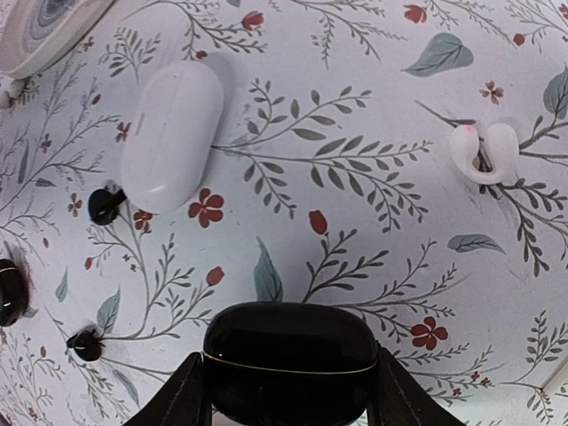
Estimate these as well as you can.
far object the spot at (53, 154) vs the spot at (417, 139) = spot at (53, 154)
the spot at (366, 53) z-depth (cm) = 11
depth at the spot at (356, 75) (cm) = 11
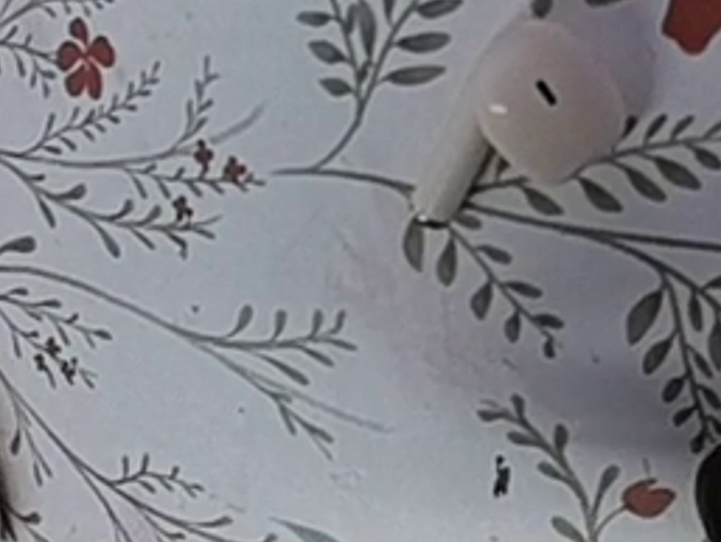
far object the spot at (540, 167) vs the spot at (363, 141) = spot at (363, 141)
the spot at (677, 282) z-depth (cm) = 11
depth at the spot at (472, 402) (cm) = 13
